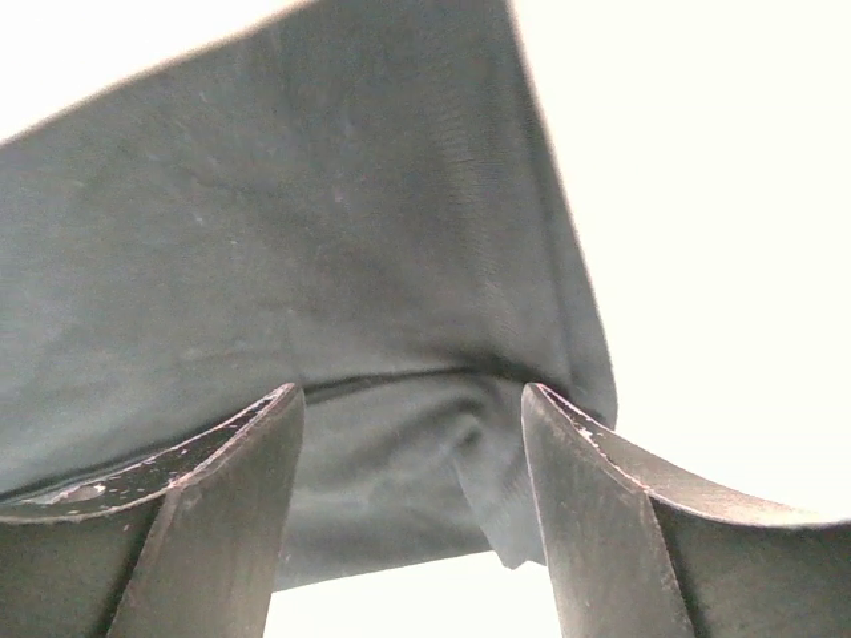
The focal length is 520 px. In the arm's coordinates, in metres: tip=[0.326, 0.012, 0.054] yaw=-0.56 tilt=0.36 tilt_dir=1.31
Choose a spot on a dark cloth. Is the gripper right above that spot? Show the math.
Dark cloth: pixel (317, 205)
Spot straight below the gripper: (428, 318)
Offset right in the image ~ -0.035 m
Offset up in the image ~ 0.042 m
Image right, in the arm's axes = (cos(yaw), sin(yaw)) = (cos(-0.56), sin(-0.56)) = (0.847, -0.531)
Image up, in the arm's axes = (-sin(yaw), cos(yaw)) = (0.531, 0.847)
Move = offset right * image right + offset up * image up = -0.035 * (0.847, -0.531) + 0.042 * (0.531, 0.847) = (-0.007, 0.054) m
New position = tip + move = (0.326, 0.012) + (-0.007, 0.054) = (0.319, 0.066) m
Distance to move = sqrt((-0.007)**2 + 0.054**2) = 0.054 m
Lined up (within 0.02 m)? 0.054 >= 0.02, so no
